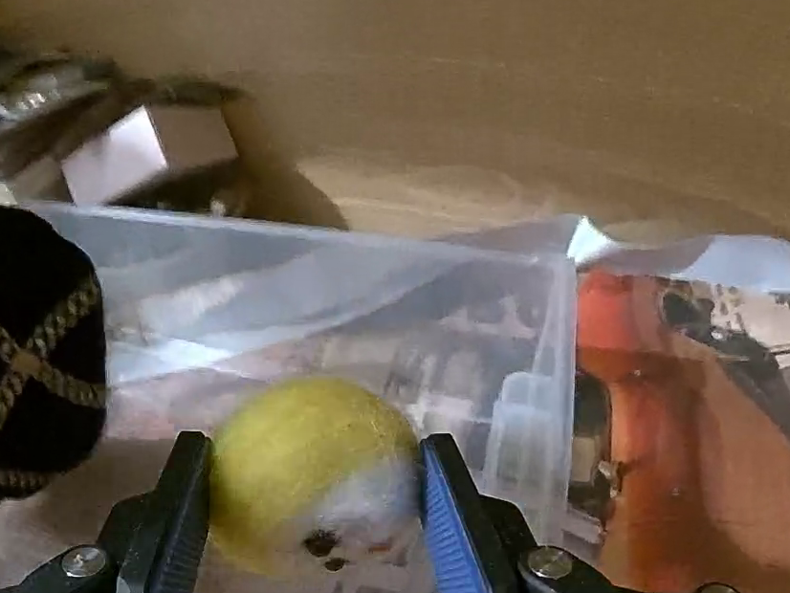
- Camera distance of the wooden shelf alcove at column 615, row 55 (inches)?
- 9.1 inches.
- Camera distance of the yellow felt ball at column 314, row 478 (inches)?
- 4.0 inches.
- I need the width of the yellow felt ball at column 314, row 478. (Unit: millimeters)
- 40 millimeters.
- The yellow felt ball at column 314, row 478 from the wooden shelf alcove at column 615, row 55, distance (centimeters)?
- 24.1 centimeters.
